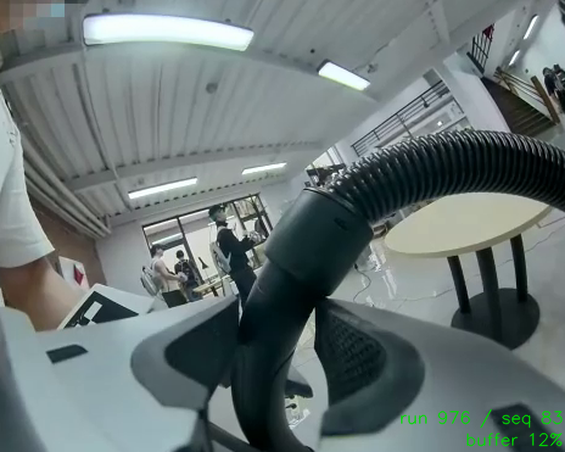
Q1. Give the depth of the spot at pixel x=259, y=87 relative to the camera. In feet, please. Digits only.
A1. 6.7

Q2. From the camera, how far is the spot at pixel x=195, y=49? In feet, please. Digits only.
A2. 3.3

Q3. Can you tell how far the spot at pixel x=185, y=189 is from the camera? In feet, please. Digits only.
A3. 12.7

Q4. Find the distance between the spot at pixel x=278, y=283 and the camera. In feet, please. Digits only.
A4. 0.3

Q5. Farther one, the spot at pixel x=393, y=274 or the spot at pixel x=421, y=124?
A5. spot at pixel x=421, y=124

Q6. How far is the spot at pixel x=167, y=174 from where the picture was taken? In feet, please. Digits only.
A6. 9.8

